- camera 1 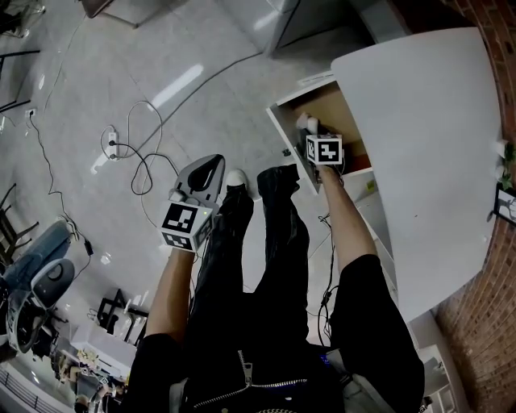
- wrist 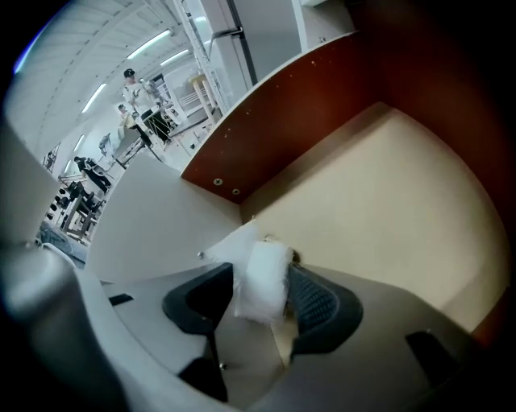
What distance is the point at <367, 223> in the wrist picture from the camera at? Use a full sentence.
From where the picture was taken, the point at <367, 223> in the wrist picture is about 9.3cm away.

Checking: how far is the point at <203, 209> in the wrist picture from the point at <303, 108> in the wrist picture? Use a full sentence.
Taking depth into account, the point at <203, 209> in the wrist picture and the point at <303, 108> in the wrist picture are 15.9cm apart.

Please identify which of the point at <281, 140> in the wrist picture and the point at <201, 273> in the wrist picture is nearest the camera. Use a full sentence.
Of the point at <201, 273> in the wrist picture and the point at <281, 140> in the wrist picture, the one nearer the lens is the point at <201, 273> in the wrist picture.

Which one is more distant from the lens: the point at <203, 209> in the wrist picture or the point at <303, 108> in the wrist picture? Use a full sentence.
Of the point at <203, 209> in the wrist picture and the point at <303, 108> in the wrist picture, the more remote from the camera is the point at <203, 209> in the wrist picture.

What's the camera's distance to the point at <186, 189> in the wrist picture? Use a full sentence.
Relative to the camera, the point at <186, 189> in the wrist picture sits at a depth of 13.2cm.

